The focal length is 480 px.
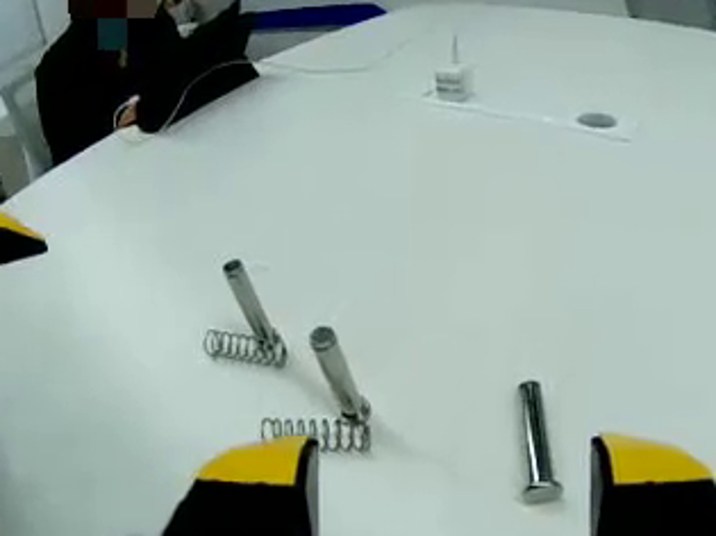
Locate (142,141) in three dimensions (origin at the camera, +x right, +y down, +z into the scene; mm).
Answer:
(-329, -174, 646)

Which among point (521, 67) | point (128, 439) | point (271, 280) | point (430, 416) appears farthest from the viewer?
point (521, 67)

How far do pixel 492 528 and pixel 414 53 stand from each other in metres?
0.722

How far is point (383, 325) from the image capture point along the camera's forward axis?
273 mm

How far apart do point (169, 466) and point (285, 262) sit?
0.550ft

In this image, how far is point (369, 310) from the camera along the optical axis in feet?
0.937

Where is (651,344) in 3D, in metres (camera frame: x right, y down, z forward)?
(0.150, 0.044, 0.215)

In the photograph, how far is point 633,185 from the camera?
0.325m

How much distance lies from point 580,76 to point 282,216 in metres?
0.426

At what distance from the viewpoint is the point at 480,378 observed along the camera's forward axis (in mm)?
229

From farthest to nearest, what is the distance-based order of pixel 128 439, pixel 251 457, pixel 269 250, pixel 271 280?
pixel 269 250
pixel 271 280
pixel 128 439
pixel 251 457

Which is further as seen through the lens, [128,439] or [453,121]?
[453,121]

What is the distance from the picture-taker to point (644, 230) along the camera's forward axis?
0.283 meters

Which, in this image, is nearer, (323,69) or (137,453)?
(137,453)

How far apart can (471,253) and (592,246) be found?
0.263 ft

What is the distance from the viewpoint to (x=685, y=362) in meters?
0.199

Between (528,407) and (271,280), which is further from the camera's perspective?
(271,280)

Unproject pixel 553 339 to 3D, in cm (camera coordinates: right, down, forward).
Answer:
(10.1, 4.0, 23.6)

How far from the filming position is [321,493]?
200 mm

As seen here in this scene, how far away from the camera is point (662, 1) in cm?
99.7

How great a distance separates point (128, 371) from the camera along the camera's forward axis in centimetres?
28.4

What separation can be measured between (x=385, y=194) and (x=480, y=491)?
0.841 feet

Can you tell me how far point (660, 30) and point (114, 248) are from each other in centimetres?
95.5
